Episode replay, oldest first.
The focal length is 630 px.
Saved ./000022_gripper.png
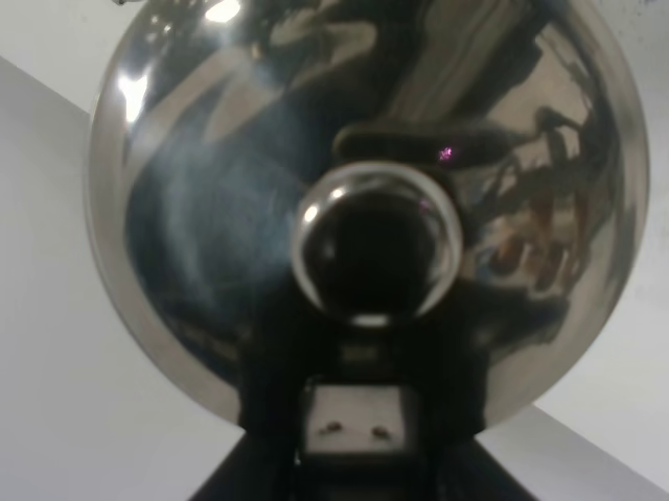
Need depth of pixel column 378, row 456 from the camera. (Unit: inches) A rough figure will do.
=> 4 inches.
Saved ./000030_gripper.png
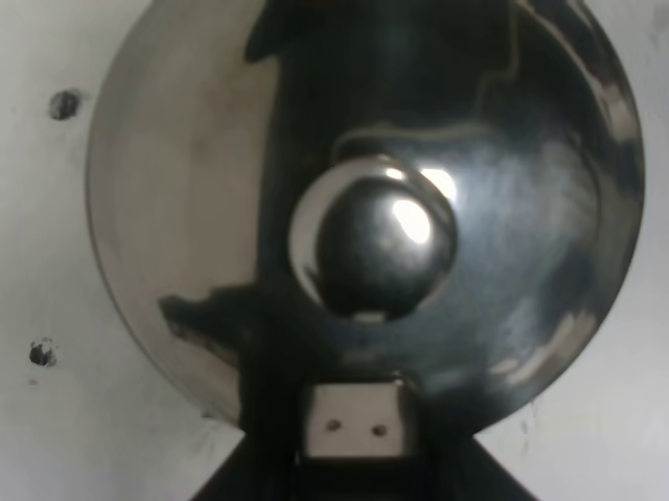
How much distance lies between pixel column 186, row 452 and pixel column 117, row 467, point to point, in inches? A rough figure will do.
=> 1 inch.
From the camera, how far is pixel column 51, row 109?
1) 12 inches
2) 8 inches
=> 2
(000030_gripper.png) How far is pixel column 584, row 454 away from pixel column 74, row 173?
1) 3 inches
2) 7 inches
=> 2
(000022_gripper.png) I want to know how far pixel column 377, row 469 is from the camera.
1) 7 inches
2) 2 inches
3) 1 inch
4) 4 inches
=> 4
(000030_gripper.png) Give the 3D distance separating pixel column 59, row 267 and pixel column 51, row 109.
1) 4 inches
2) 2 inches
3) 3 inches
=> 2
